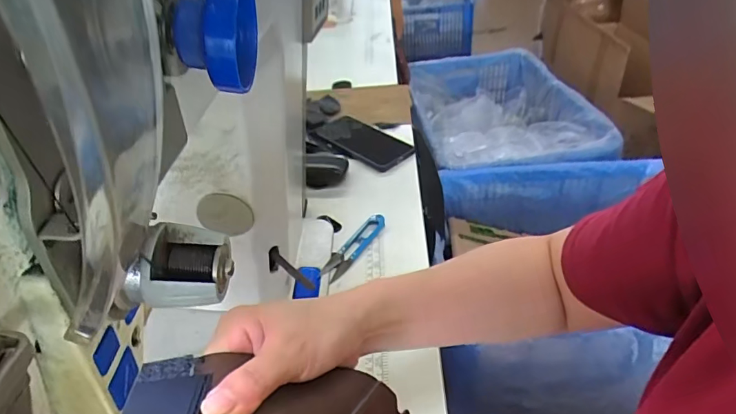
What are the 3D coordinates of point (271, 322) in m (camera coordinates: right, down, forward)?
(-0.057, 0.068, 0.269)

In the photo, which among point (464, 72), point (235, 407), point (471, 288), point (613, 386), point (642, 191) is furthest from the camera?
point (464, 72)

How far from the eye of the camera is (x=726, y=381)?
0.728 feet

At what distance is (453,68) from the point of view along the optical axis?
2028 millimetres

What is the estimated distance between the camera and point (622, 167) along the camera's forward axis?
1.032 meters

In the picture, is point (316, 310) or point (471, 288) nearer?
point (316, 310)

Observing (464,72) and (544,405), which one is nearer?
(544,405)

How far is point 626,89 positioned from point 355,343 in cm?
152.0

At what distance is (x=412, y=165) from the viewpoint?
0.719 metres

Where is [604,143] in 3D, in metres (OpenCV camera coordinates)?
(0.556, -0.148, 1.073)

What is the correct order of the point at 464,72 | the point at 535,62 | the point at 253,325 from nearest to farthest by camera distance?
1. the point at 253,325
2. the point at 535,62
3. the point at 464,72

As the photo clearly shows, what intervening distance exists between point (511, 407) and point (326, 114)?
0.608 m

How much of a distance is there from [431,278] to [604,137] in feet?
3.008

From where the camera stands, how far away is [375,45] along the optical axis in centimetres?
152.9

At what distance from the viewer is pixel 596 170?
1042 millimetres

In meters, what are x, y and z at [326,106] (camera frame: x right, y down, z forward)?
(-0.081, -0.198, 0.901)

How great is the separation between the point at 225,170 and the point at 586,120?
1110 mm

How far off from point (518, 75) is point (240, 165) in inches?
63.48

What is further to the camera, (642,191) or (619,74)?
(619,74)

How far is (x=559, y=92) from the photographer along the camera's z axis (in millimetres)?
1420

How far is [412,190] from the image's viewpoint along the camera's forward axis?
2.178 ft

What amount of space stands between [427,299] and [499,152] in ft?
2.941

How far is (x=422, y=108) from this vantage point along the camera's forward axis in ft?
5.564
